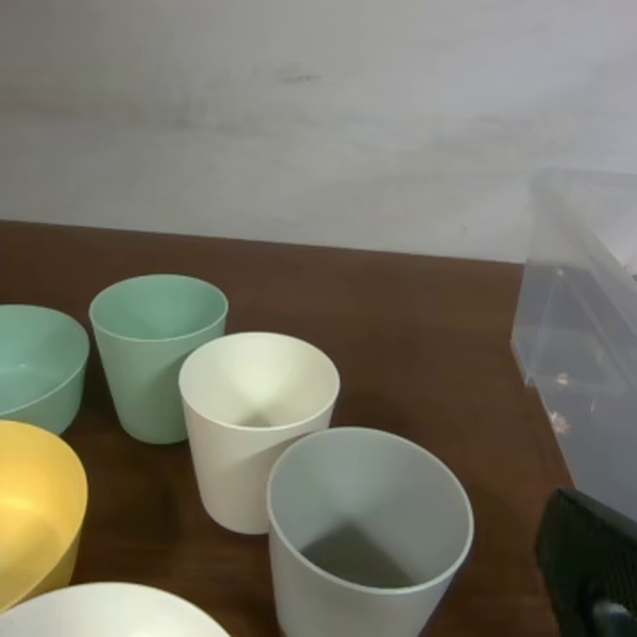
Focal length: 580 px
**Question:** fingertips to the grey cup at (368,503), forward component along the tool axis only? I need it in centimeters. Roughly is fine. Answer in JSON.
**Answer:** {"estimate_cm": 13}

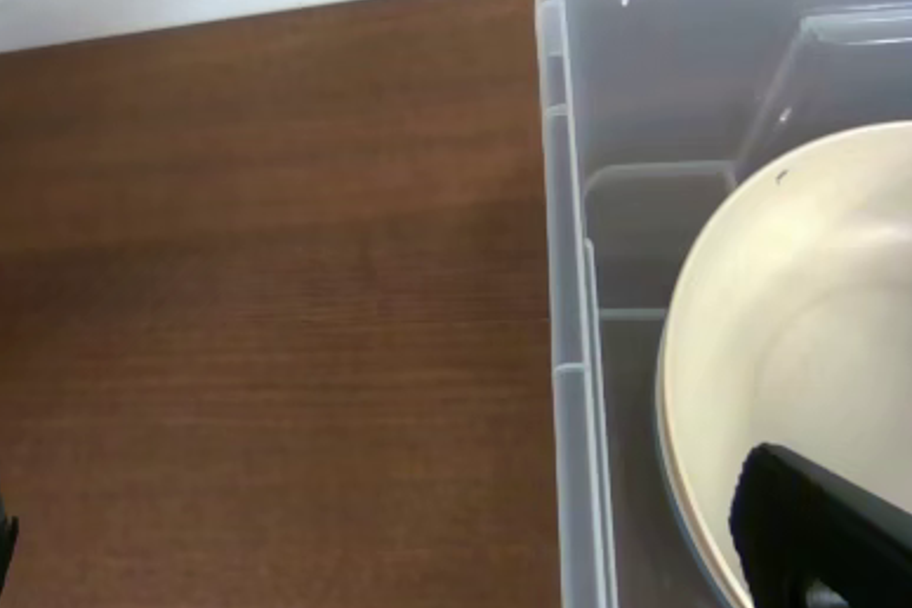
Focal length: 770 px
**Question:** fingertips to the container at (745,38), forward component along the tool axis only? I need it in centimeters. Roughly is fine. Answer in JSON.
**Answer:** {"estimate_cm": 21}

